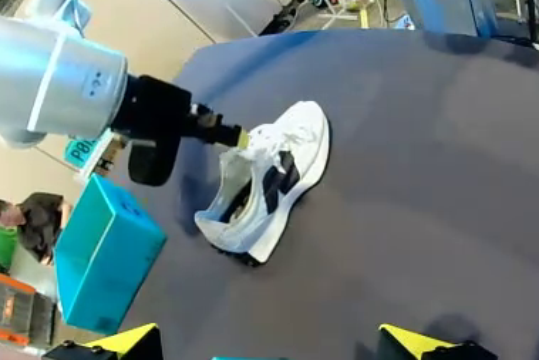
estimated width of the shoe @ (265, 177)	12.6 cm
